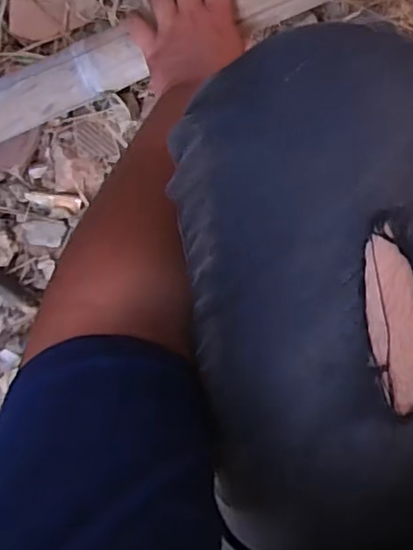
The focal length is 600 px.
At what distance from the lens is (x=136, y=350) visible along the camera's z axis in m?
0.305

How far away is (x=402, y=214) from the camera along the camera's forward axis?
0.218 m

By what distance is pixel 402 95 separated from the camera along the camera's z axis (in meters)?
0.215

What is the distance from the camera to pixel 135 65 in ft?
1.920

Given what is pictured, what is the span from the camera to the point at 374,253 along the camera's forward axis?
220 millimetres

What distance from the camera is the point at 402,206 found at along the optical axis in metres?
0.218

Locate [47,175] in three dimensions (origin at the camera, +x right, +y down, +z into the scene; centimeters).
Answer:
(-18.5, -12.2, 72.4)

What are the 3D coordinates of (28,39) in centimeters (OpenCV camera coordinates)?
(-21.0, -27.8, 68.9)

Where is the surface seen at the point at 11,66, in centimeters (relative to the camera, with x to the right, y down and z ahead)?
(-22.6, -24.5, 69.0)

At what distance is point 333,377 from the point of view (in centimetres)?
25.1

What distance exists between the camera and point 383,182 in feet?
0.706

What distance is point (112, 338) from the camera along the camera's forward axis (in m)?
0.312
